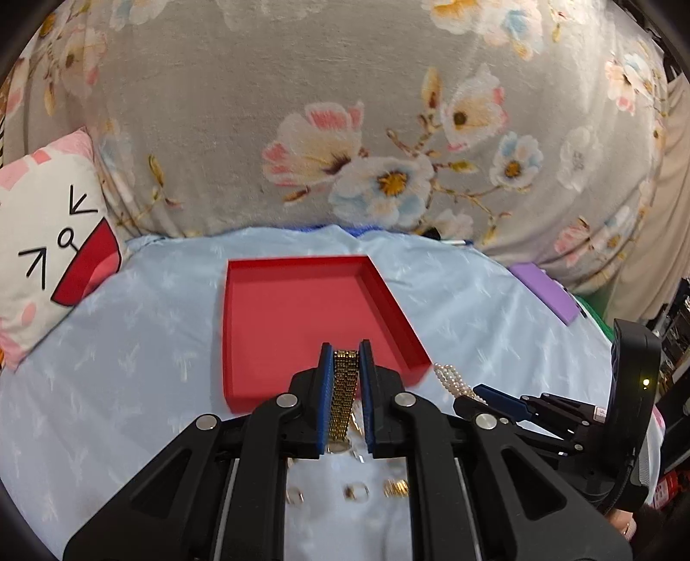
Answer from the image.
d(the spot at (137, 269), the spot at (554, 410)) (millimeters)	598
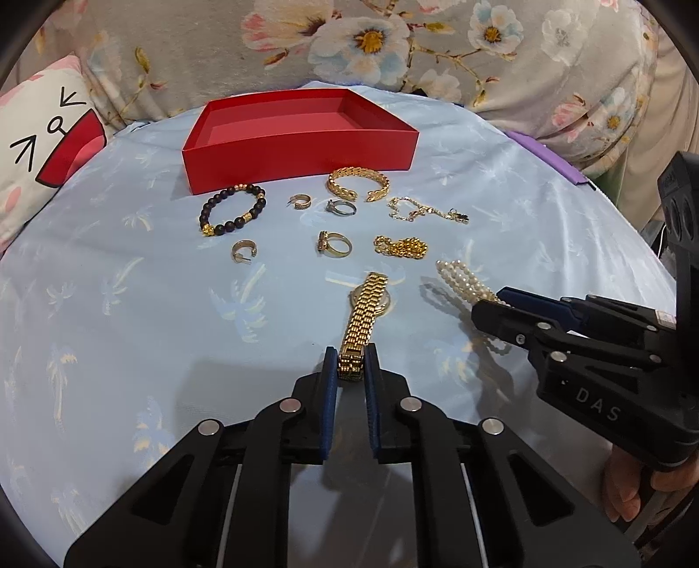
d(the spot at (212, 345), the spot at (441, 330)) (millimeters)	129
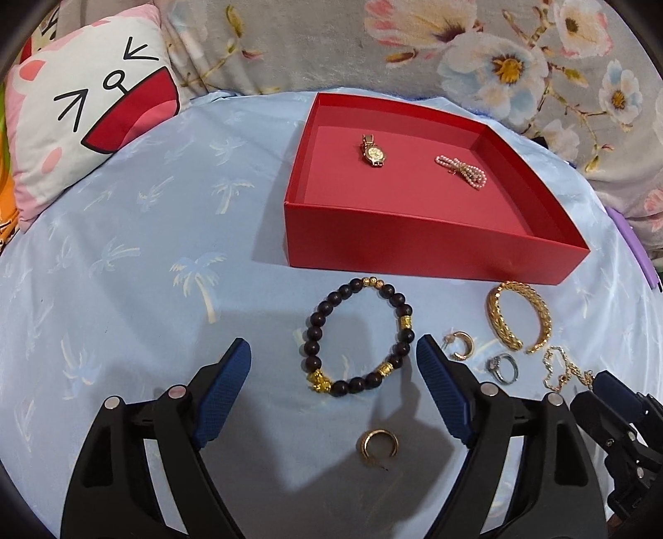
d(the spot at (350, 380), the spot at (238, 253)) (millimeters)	105
